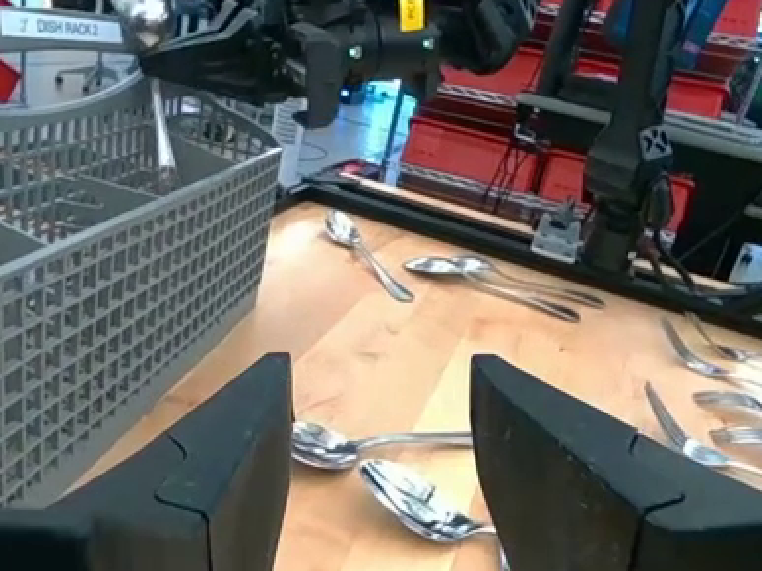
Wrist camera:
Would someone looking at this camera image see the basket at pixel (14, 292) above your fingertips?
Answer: Yes
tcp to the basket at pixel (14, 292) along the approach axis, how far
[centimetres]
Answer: About 11.5cm
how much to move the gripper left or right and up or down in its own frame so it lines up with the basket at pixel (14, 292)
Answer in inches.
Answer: 4.9in left; 1.1in down
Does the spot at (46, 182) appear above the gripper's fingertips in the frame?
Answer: Yes
